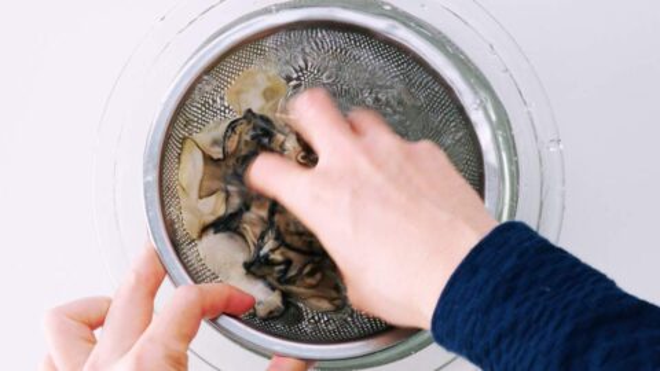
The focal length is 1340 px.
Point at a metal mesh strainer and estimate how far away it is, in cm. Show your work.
Position in the image: (352, 85)
Edges: (198, 280), (396, 44)
Apparent size = √((396 − 198)² + (280 − 44)²) = 308 px
Actual size ≈ 16.5 cm
Distance = focal length × actual size / apparent size = 1340 × 16.5 / 308 = 71.8 cm
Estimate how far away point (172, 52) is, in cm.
73.8
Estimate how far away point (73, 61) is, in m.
0.765
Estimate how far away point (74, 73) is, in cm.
76.4
